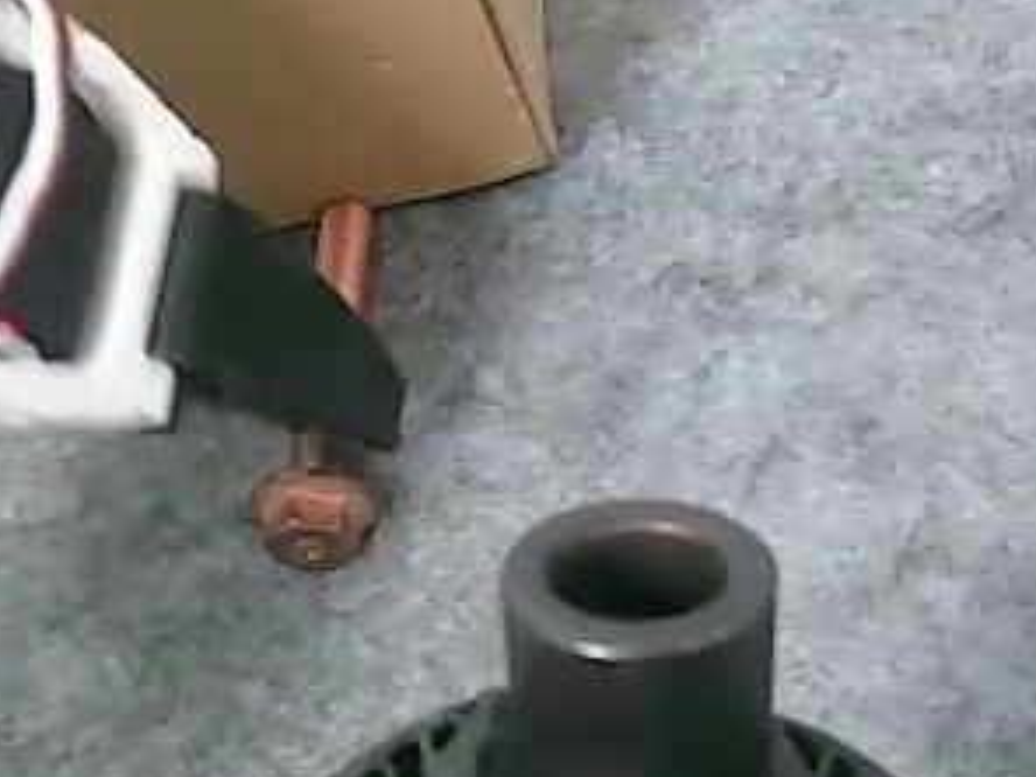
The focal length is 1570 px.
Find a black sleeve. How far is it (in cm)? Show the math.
Pixel: (642, 698)
Edge pixels: (505, 764), (771, 764)
Span in pixels = 771 − 505 = 266 px
Physical span ≈ 2.0 cm
Distance = focal length × physical span ÷ span in pixels = 1570 × 2.0 ÷ 266 = 11.8 cm
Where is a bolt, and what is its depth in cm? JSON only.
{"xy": [320, 456], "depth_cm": 26.2}
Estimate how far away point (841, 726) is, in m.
0.237
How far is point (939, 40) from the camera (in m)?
0.298
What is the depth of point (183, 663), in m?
0.262
